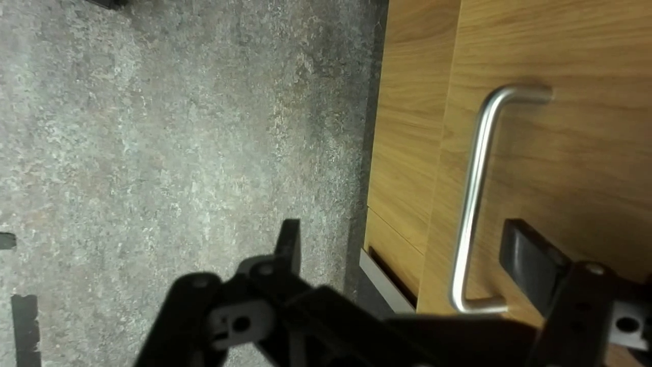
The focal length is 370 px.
Prompt: Need the farther of the spot at 66,128 and the spot at 629,291 from the camera.
Response: the spot at 66,128

Prompt: Nearer to camera: the spot at 23,15, or the spot at 559,330?
Response: the spot at 559,330

Prompt: Please report the distance between the lens and the spot at 193,259. A rough figure will do. Say it as you would aloud.
Response: nine hundred millimetres

Prompt: How far off is the spot at 285,148 from whoever took this picture? A rough figure will do. Say it as you would aloud.
Response: eight hundred eighty-three millimetres

